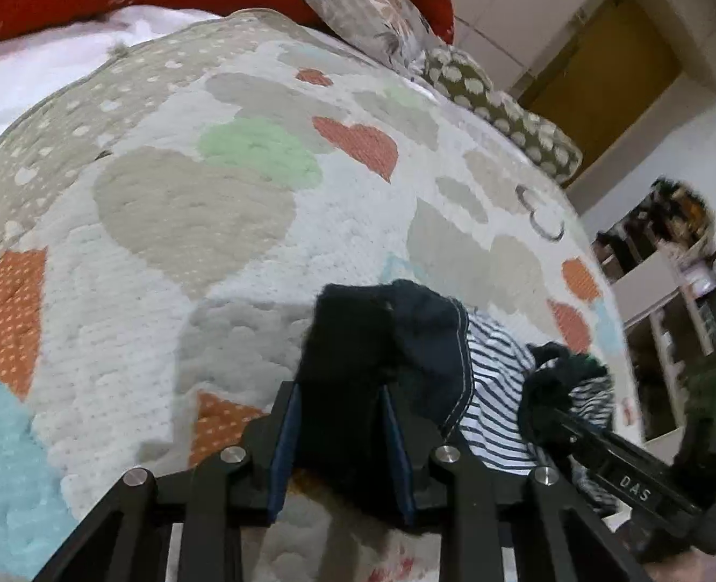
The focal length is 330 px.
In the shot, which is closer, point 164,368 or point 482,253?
point 164,368

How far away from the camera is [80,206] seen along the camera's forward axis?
133 mm

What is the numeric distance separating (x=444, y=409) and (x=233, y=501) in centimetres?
10.2

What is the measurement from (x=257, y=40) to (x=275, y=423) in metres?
0.479

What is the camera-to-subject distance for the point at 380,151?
12.08 inches

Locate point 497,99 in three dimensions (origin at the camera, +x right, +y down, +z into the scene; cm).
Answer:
(30.0, -40.8, 57.3)

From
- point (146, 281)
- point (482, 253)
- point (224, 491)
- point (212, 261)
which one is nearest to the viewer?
point (224, 491)

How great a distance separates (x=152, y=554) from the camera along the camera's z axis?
0.044 meters

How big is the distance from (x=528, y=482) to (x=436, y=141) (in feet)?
1.349

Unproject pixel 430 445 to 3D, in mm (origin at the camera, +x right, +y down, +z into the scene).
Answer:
(20, 42, 82)

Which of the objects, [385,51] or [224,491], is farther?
[385,51]

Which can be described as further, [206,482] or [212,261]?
[212,261]

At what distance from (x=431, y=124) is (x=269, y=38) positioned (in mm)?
267

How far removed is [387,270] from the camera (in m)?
0.217

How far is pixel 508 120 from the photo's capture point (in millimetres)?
591

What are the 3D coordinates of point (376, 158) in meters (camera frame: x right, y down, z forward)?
(0.018, -0.126, 0.296)

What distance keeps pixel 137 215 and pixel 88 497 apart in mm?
144

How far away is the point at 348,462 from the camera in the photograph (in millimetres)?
115

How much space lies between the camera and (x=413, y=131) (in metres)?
0.373

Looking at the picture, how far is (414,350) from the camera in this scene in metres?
0.137

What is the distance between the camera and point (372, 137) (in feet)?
1.039

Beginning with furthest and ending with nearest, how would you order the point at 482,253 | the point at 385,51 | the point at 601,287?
the point at 385,51 > the point at 601,287 > the point at 482,253

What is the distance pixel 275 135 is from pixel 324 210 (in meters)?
0.088
